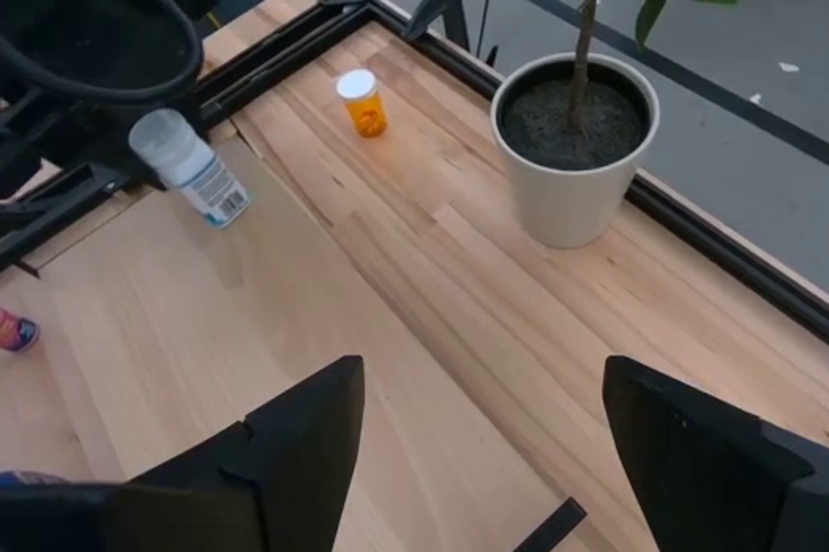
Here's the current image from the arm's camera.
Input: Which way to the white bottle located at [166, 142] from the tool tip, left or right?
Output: left
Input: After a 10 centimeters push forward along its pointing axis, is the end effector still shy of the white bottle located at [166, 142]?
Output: Yes.
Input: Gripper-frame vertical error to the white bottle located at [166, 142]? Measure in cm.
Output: 2.7 up
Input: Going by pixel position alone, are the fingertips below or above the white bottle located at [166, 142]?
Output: Below.
